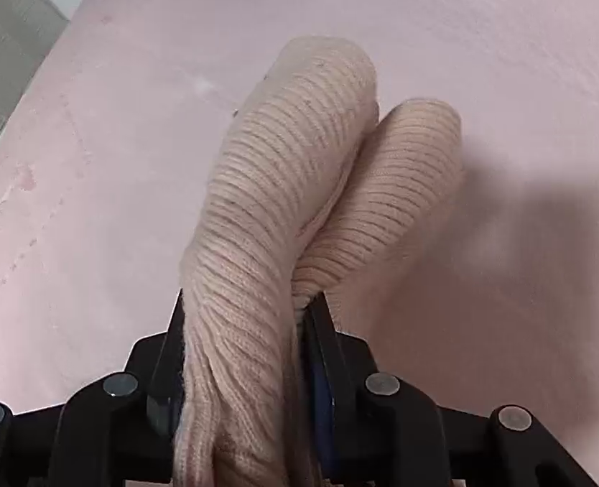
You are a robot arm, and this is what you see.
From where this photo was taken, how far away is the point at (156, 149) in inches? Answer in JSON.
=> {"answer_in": 19.3}
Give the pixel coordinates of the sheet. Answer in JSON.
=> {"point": [565, 21]}
